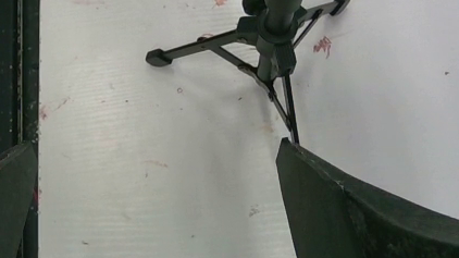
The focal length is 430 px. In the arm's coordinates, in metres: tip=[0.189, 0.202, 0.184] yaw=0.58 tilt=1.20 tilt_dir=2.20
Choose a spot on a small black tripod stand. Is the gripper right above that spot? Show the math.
Small black tripod stand: at (274, 19)
Where the gripper would land: (191, 201)
Error right in the picture ~ 0.053 m
Error up in the picture ~ 0.080 m
Picture right, in the arm's axes = (cos(yaw), sin(yaw)) = (cos(0.58), sin(0.58)) = (0.836, 0.548)
Picture up, in the arm's axes = (-sin(yaw), cos(yaw)) = (-0.548, 0.836)
Move = error right * picture right + error up * picture up = 0.053 * (0.836, 0.548) + 0.080 * (-0.548, 0.836) = (0.000, 0.096) m
Target = tip + move = (0.189, 0.202) + (0.000, 0.096) = (0.189, 0.298) m
Length of the move = sqrt(0.000**2 + 0.096**2) = 0.096 m
Lined up (within 0.02 m)? 0.096 >= 0.02, so no
